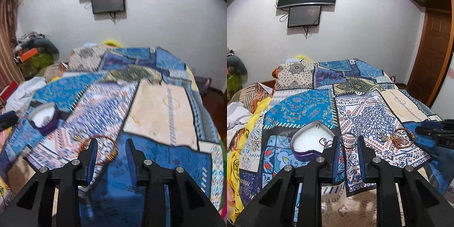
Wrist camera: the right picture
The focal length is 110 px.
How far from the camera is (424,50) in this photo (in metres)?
1.29

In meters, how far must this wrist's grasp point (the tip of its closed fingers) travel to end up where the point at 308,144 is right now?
0.12

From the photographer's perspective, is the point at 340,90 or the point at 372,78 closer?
the point at 340,90

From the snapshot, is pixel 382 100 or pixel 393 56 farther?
pixel 393 56

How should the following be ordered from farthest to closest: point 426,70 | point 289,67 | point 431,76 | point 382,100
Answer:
point 426,70
point 431,76
point 289,67
point 382,100

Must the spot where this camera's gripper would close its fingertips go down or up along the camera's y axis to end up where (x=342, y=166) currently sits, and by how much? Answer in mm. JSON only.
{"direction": "down", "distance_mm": 72}

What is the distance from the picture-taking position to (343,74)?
708mm

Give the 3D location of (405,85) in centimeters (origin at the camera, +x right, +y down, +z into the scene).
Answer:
(146.4, -63.2, 205.4)

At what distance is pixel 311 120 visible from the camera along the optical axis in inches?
11.87

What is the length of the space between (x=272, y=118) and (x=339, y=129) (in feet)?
0.65

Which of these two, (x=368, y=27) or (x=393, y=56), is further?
(x=393, y=56)

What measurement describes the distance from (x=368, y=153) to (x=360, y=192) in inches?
3.61

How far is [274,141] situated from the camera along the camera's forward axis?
0.22 meters

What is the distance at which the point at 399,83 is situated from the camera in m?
2.04

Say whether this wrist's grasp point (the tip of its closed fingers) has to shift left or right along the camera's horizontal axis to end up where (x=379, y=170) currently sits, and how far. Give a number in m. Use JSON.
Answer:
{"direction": "right", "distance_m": 0.017}

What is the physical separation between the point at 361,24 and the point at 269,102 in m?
1.50

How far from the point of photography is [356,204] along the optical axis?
117 mm

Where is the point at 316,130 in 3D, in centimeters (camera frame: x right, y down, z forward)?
(-5.7, 4.1, 24.9)

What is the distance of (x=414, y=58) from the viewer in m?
1.61

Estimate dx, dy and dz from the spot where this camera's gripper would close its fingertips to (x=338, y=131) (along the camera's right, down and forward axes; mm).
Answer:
(-16, 14, 148)

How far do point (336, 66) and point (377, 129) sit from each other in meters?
0.67

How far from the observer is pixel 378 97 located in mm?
340

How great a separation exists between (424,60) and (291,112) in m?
2.24

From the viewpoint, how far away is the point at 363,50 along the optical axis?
4.600 feet

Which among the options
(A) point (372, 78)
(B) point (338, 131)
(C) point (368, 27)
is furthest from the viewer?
(C) point (368, 27)

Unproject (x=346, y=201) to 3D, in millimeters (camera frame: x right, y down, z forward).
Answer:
(6, 132, 120)

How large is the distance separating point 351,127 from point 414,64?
227.1cm
